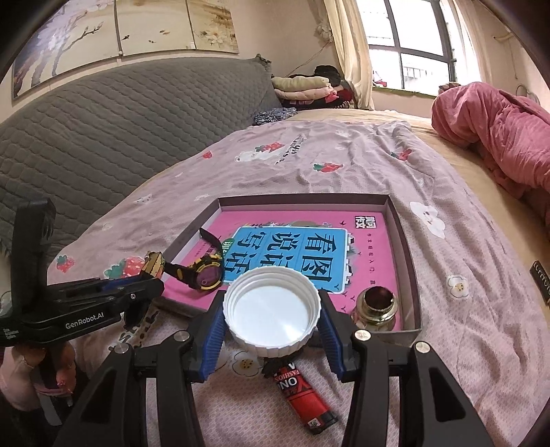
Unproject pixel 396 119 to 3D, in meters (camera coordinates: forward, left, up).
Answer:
(0.963, -0.751, 0.736)

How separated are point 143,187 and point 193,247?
1.549ft

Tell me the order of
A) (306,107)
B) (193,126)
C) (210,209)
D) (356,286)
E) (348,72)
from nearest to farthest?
(356,286) < (210,209) < (193,126) < (306,107) < (348,72)

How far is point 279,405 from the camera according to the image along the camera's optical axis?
13.7 cm

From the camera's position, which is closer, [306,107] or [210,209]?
[210,209]

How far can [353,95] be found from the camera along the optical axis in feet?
6.031

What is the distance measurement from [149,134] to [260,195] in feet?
2.184

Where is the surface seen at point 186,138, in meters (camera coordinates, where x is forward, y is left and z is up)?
(0.836, 0.401, 0.475)

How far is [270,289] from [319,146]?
594mm

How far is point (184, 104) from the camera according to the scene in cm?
79.0

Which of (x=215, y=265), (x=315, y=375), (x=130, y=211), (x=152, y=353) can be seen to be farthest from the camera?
(x=130, y=211)

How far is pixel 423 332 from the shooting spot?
0.475ft

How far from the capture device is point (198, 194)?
1.564 feet

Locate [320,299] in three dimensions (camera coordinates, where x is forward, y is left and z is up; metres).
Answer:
(0.105, -0.025, -0.030)

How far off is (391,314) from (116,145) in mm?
871

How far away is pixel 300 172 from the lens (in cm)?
45.8

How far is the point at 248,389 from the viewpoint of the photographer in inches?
6.07

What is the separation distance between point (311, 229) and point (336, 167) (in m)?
0.247

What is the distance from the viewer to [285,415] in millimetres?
128

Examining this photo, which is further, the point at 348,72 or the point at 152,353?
the point at 348,72

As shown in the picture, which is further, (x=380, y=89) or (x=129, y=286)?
(x=380, y=89)

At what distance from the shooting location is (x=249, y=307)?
109mm

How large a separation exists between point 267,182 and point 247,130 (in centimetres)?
62.0
